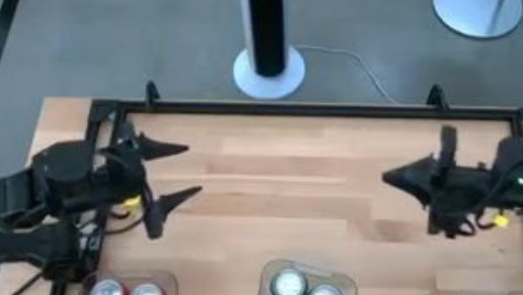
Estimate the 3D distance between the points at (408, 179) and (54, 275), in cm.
62.8
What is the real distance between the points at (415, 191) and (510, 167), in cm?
15.4
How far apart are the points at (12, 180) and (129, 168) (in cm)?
16.8
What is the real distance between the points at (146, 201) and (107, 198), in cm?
5.8
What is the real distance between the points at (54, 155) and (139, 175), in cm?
11.2
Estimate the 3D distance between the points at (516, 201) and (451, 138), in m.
0.135
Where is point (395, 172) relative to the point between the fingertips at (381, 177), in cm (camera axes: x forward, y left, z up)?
-1.1, -1.9, 0.7
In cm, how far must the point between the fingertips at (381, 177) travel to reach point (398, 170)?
2.8
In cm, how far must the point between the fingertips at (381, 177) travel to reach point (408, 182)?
4.4
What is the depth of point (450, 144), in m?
0.728
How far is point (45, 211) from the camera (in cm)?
75.3
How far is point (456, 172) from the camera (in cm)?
78.4
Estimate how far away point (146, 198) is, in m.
0.817
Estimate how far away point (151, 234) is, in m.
0.799
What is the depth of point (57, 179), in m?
0.708
